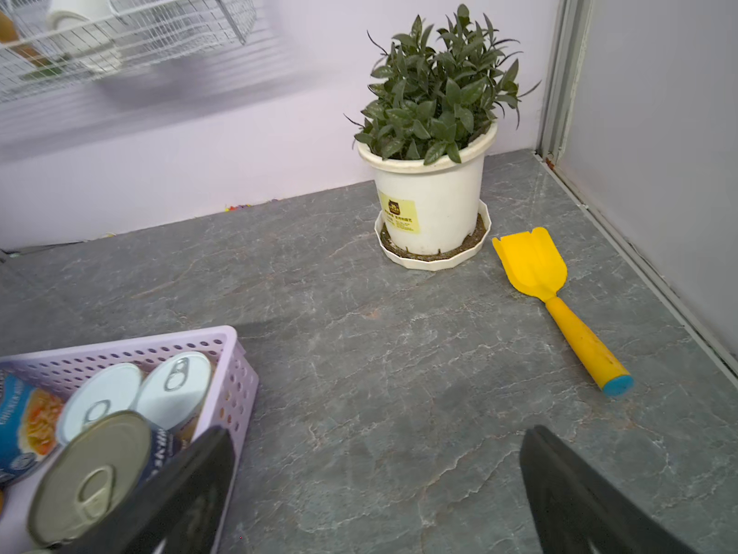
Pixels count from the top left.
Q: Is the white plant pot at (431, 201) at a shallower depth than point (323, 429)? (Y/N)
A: N
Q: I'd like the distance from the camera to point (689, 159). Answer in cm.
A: 32.5 cm
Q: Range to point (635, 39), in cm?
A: 37.4 cm
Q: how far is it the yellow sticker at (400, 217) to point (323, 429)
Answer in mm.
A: 240 mm
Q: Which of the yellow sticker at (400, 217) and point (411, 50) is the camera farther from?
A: the yellow sticker at (400, 217)
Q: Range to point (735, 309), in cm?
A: 29.4 cm
